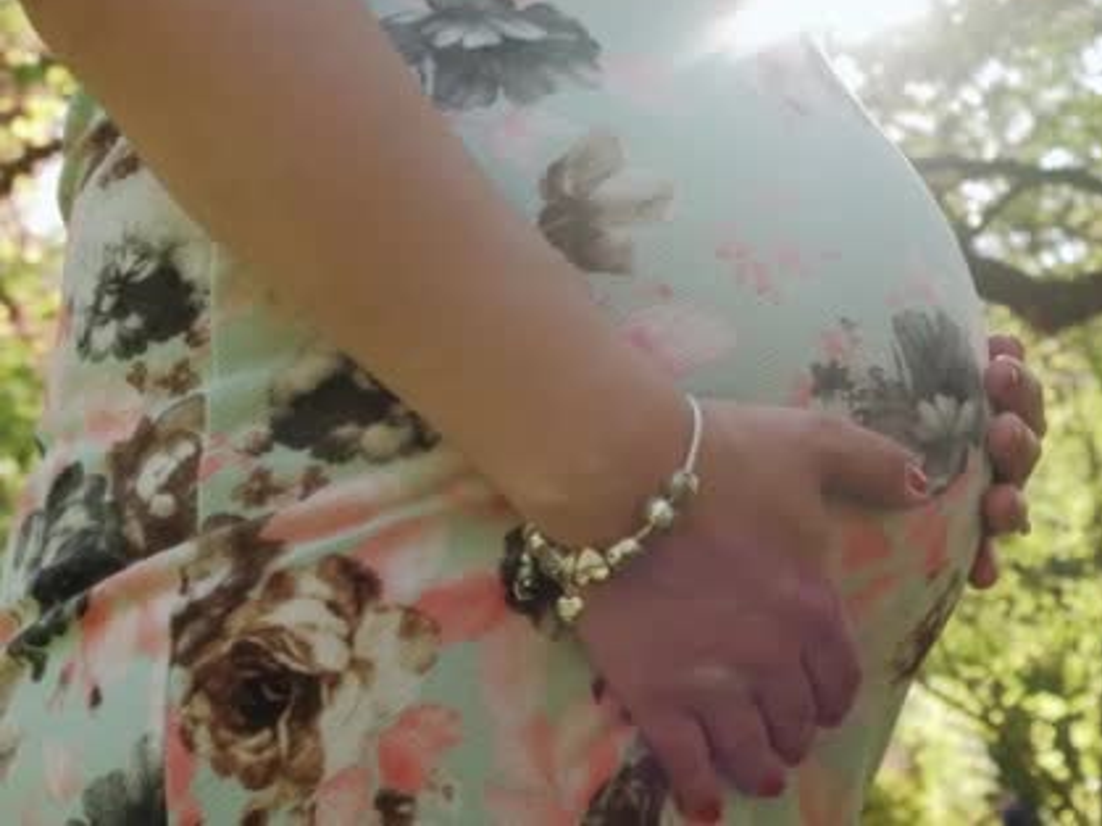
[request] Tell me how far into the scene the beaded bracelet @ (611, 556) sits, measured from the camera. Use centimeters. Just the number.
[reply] 73.0
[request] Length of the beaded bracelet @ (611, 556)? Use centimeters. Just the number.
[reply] 6.8
